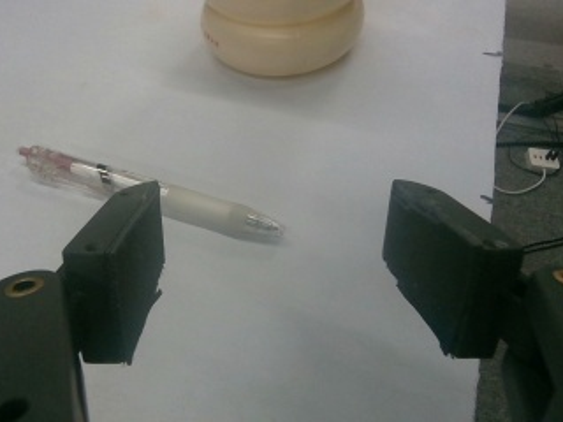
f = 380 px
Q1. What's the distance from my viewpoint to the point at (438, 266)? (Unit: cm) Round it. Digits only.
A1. 9

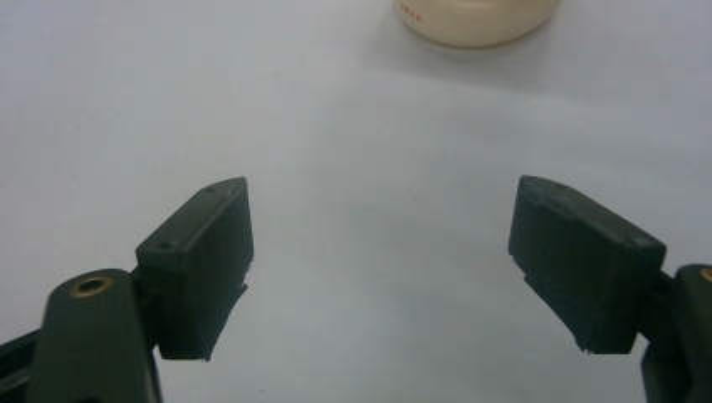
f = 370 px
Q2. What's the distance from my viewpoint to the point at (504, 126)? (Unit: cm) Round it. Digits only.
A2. 19

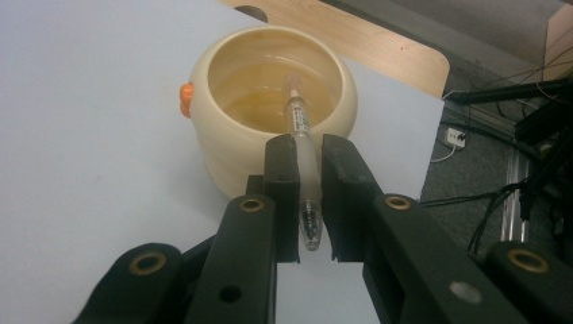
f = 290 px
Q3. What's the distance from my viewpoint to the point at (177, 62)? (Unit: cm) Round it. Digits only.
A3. 29

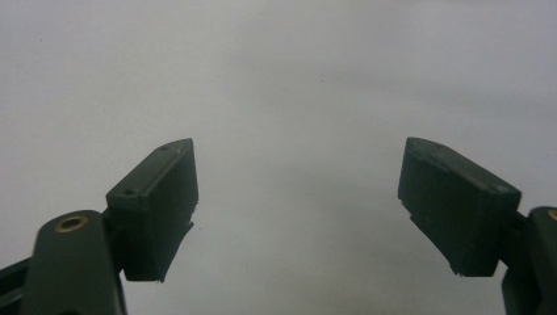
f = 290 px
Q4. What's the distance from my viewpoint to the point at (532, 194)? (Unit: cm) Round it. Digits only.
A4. 13

